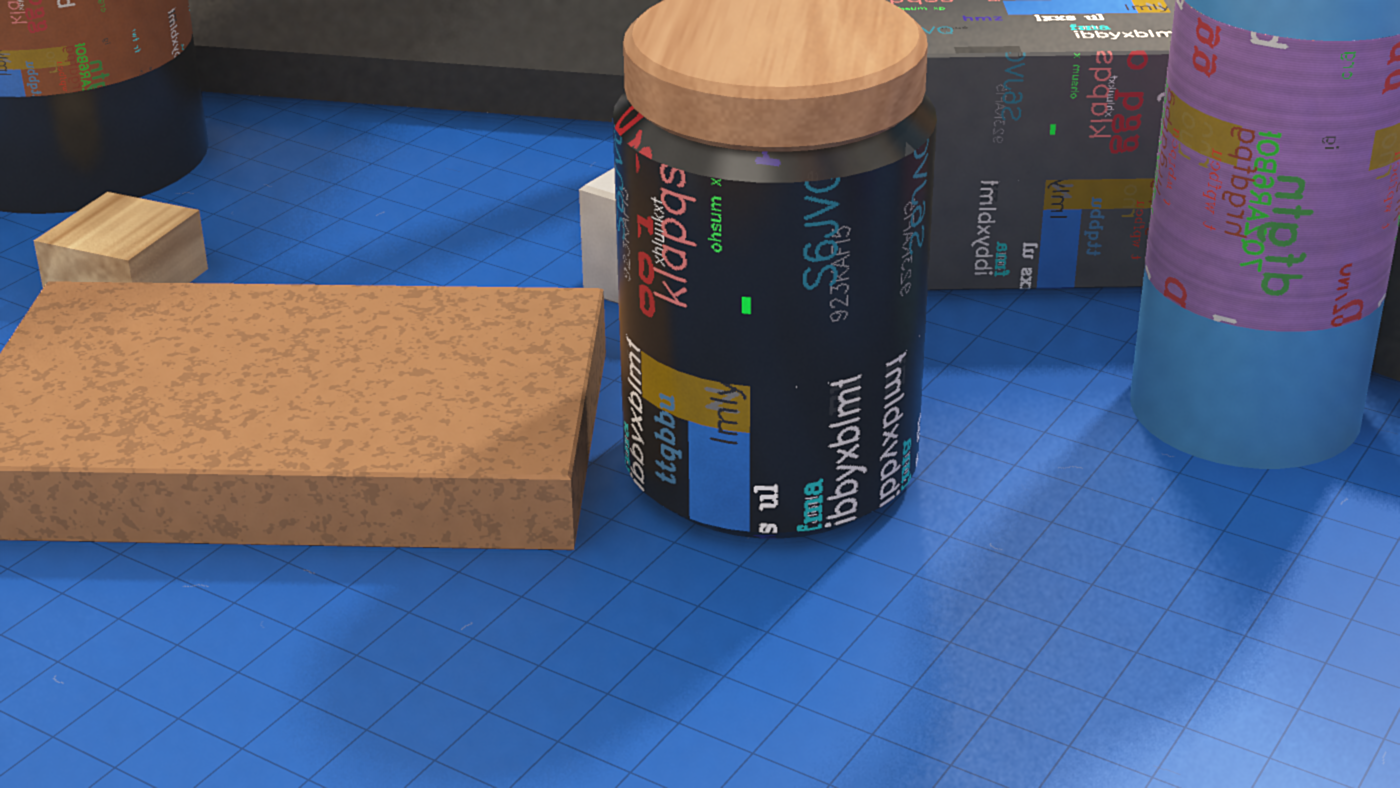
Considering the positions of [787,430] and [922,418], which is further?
[922,418]

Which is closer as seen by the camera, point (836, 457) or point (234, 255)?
point (836, 457)

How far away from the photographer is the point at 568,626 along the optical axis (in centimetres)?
47.2

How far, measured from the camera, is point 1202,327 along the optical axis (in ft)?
1.681

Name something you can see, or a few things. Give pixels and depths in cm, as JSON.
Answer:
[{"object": "jar", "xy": [773, 258], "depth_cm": 45.4}]

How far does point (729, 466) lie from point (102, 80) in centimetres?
27.3

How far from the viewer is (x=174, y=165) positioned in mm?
673

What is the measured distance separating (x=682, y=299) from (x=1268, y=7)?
0.147 meters

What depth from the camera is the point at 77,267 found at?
1.952ft

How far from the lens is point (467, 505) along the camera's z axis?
0.491 meters

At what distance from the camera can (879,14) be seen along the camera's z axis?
18.67 inches

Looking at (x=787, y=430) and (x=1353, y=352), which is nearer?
(x=787, y=430)

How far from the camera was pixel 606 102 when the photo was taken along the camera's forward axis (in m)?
0.704

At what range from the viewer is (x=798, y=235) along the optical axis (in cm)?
45.2

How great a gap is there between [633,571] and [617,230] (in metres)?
0.081

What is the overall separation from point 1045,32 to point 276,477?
24.7 centimetres

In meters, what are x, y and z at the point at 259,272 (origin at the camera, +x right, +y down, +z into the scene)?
(-0.132, -0.036, 0.621)

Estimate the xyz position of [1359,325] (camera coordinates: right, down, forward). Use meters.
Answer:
(0.163, -0.017, 0.510)
